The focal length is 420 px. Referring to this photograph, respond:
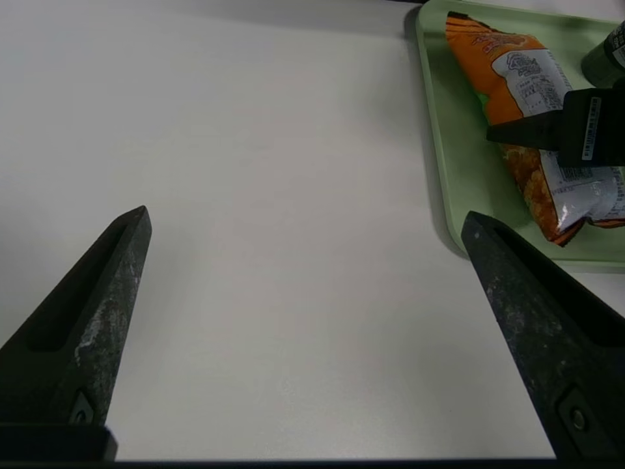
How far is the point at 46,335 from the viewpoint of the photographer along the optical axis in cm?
7.6

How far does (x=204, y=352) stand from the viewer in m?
0.271

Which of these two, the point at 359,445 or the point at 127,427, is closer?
the point at 127,427

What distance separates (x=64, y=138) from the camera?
0.297 meters

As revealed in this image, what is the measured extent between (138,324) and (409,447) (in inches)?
7.78

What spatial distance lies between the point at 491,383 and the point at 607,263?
5.98 inches

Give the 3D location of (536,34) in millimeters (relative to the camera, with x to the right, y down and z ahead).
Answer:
(230, -206, 453)

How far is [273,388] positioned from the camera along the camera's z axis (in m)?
0.274

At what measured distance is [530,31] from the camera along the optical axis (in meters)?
0.452

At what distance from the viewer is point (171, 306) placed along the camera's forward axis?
0.275m

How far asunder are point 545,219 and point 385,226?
0.395 feet

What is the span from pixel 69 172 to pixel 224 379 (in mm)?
184

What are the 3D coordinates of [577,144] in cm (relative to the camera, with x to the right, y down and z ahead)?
(17.9, -6.1, 30.1)

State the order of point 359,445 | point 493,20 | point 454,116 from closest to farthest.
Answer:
point 359,445 → point 454,116 → point 493,20

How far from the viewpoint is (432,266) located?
1.093 ft

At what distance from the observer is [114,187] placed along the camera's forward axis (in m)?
0.293

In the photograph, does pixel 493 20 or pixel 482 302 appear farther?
pixel 493 20

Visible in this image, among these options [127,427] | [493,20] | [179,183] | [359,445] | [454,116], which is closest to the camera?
[127,427]

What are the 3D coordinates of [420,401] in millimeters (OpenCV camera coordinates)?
(73, 115, 295)

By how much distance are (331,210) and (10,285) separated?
22.9 centimetres

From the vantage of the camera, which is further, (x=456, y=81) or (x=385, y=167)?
(x=456, y=81)

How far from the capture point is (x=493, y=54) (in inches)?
14.46

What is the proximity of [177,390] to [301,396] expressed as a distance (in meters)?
0.080
